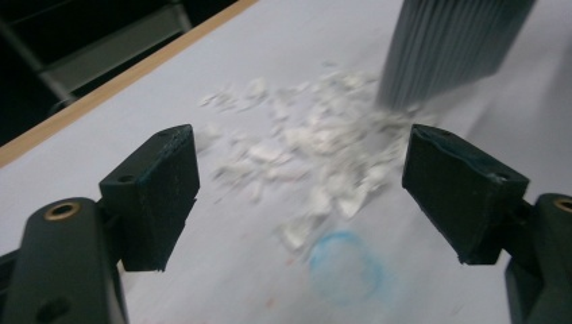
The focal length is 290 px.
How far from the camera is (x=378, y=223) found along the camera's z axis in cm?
20.7

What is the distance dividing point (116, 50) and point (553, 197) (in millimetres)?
1814

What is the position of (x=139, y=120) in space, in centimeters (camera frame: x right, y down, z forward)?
(-17.6, -5.0, 35.1)

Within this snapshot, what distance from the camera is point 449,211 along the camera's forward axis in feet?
0.274

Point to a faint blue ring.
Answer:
(346, 267)

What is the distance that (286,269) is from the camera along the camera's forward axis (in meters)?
0.197

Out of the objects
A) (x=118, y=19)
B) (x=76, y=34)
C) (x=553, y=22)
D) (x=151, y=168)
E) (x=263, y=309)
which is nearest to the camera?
(x=151, y=168)

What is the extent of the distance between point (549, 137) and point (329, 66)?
0.221 metres

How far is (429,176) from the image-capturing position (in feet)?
0.299

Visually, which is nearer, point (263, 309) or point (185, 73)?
point (263, 309)

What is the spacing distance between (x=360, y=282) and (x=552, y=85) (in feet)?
0.849

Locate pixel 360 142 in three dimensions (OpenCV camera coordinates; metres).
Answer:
(0.065, -0.017, 0.257)

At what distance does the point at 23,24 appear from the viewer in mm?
1196

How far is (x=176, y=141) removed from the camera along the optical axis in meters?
0.092

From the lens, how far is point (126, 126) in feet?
1.144

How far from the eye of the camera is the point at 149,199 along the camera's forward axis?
7.3cm

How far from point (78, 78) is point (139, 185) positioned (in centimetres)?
174.0
